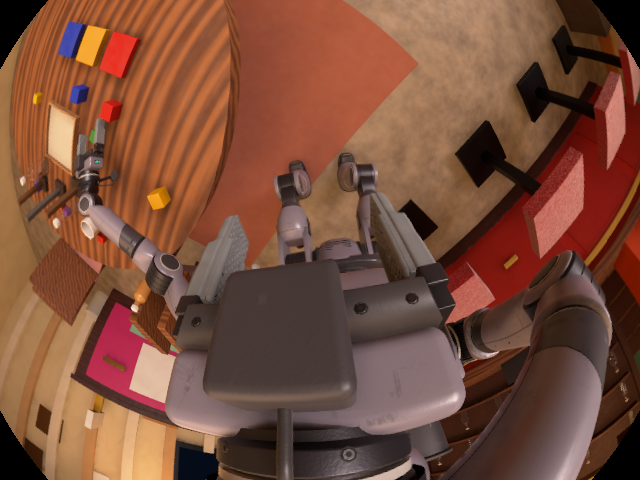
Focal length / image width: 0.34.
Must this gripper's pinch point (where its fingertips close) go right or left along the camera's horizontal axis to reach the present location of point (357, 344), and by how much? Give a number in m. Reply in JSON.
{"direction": "right", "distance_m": 0.022}

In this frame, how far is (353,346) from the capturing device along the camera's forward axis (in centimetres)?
5.8

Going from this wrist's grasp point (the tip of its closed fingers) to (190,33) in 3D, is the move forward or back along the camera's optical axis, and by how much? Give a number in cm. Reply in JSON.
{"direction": "forward", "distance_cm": 9.4}

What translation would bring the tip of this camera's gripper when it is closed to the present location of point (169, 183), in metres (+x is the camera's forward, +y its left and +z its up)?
(0.313, 0.388, 0.135)

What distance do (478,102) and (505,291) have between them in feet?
4.434

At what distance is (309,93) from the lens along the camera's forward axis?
0.983m

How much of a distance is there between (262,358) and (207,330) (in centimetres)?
4.3

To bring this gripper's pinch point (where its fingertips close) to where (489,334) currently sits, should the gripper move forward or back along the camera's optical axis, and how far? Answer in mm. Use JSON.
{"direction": "forward", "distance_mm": 81}

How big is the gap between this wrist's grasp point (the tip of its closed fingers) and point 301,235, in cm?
60.2

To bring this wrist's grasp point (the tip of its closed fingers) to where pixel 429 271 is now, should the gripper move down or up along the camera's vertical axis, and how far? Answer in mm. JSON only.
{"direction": "down", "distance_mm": 28}

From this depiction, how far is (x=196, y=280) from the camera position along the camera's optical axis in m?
0.101

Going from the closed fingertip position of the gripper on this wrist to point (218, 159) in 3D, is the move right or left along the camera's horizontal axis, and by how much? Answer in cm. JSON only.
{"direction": "left", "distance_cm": 22.7}

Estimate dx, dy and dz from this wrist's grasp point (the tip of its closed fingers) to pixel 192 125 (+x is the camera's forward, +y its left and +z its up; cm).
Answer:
(23.3, 27.9, 24.5)

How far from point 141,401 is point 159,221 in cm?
241.2

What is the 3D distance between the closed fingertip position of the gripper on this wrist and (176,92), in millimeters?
474

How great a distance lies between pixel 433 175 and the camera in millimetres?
1328

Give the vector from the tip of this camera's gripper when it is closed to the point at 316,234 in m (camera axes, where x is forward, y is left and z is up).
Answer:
(1.431, 0.015, 0.025)

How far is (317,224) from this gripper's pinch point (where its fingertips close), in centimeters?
137.9

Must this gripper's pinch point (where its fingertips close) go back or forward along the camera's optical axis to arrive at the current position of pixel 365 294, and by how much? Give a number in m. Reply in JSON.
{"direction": "back", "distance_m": 0.086}

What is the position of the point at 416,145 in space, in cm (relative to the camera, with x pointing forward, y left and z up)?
(119.5, -60.7, 59.5)
